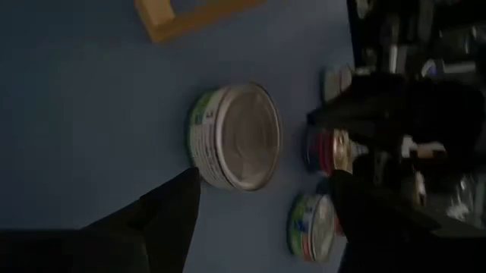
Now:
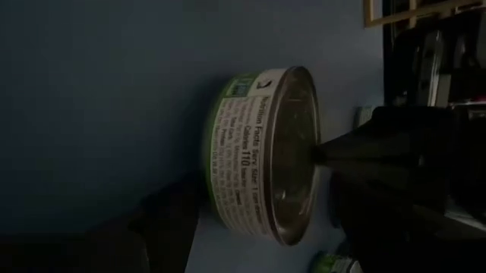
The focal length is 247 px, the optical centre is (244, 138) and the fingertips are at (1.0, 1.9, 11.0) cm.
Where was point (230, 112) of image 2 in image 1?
[196, 135]
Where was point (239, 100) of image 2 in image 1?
[199, 127]
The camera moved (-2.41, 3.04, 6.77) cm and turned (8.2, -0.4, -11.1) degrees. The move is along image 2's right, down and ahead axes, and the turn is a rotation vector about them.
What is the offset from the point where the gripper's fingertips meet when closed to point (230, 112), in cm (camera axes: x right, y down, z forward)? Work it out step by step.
In image 1: (196, 135)
Lens distortion: small
Corrected for the turn = (196, 135) rotated by (-8.2, 0.4, 11.1) degrees = (196, 161)
Parallax in y = 161 - 112 = 49 px
Pixels from centre = 161 - 138 = 23 px
Depth = (focal length × move down - pixels from centre × move ahead) / parallax = (247 × 3.04 - 23 × 6.77) / 49 = (750.88 - 155.71) / 49 = 595.17 / 49 = 12.1 cm
Right of the camera = (x - centre x) × depth / focal length = (230 - 244) × 12.1 / 247 = -0.7 cm
Down from the camera = (y - centre y) × depth / focal length = (112 - 138) × 12.1 / 247 = -1.3 cm
Offset = (right, down, depth) - fingertips = (-0.7, -1.3, 12.1) - (1.0, 1.9, 11.0) = (-1.7, -3.2, 1.1) cm
Between the fingers? no
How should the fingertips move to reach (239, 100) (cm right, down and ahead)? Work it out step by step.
In image 1: (199, 127)
Lens distortion: small
Corrected for the turn = (199, 127) rotated by (-8.2, 0.4, 11.1) degrees = (200, 154)
Parallax in y = 154 - 100 = 54 px
Pixels from centre = 154 - 138 = 16 px
Depth = (focal length × move down - pixels from centre × move ahead) / parallax = (247 × 3.04 - 16 × 6.77) / 54 = (750.88 - 108.32) / 54 = 642.56 / 54 = 11.9 cm
Right of the camera = (x - centre x) × depth / focal length = (239 - 244) × 11.9 / 247 = -0.2 cm
Down from the camera = (y - centre y) × depth / focal length = (100 - 138) × 11.9 / 247 = -1.8 cm
Offset = (right, down, depth) - fingertips = (-0.2, -1.8, 11.9) - (1.0, 1.9, 11.0) = (-1.2, -3.7, 0.9) cm
Between the fingers? no
